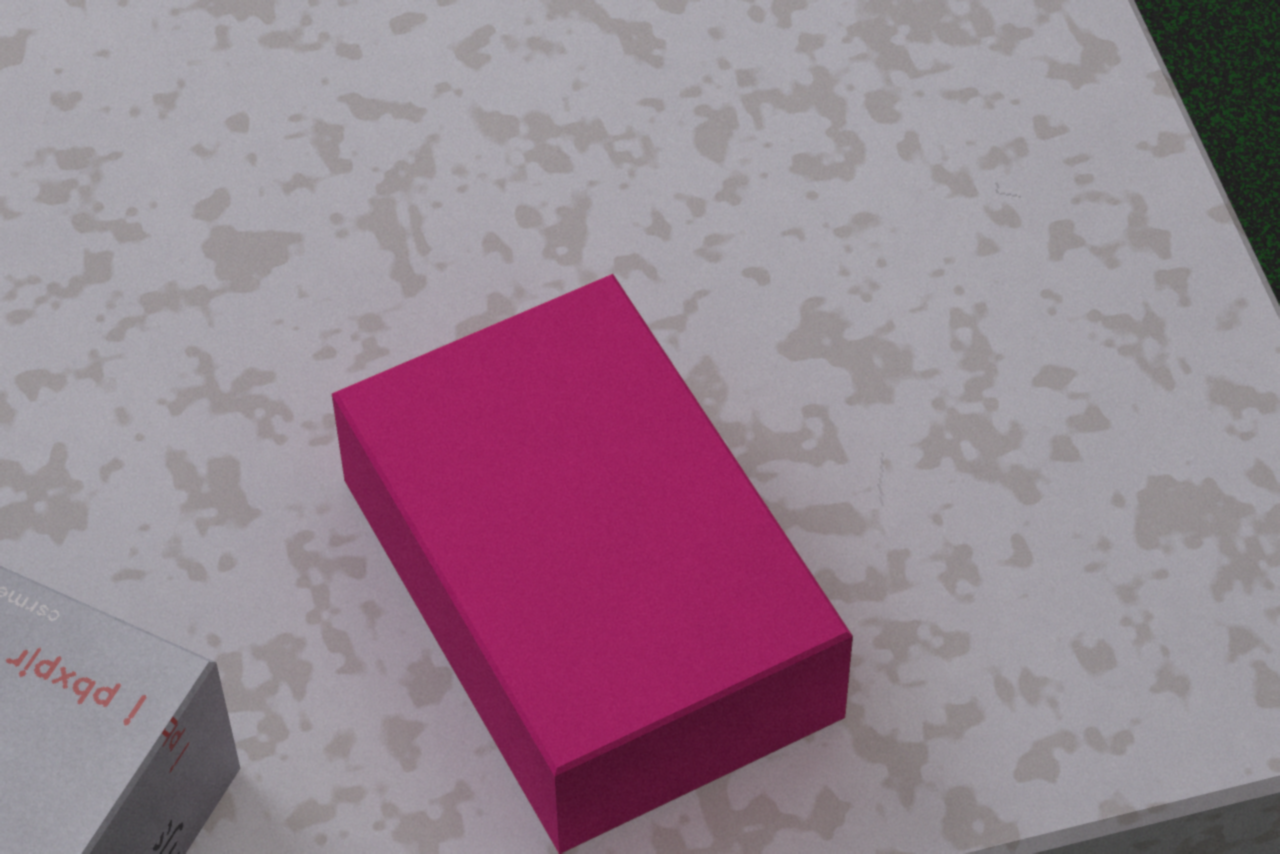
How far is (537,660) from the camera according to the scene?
50.3 cm

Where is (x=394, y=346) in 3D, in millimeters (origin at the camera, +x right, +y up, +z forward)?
(-44, 14, 572)

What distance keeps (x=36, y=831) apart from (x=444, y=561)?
7.9 centimetres

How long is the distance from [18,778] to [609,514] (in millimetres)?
103

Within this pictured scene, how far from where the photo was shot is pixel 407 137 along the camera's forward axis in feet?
1.967

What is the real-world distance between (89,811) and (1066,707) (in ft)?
0.531

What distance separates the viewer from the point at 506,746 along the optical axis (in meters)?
0.518

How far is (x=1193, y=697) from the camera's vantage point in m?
0.530

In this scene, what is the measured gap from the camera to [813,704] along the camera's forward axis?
518 mm

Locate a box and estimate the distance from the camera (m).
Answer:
(592,560), 0.513 m

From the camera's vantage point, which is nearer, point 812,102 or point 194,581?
point 194,581

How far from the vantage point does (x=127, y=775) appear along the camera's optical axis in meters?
0.482

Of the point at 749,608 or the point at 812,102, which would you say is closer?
the point at 749,608

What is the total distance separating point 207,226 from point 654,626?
13.4 centimetres

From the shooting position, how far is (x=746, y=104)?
604mm

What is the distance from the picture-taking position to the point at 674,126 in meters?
0.601

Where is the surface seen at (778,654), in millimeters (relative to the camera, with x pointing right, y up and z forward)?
(22, -36, 503)

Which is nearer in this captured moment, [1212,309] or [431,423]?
[431,423]
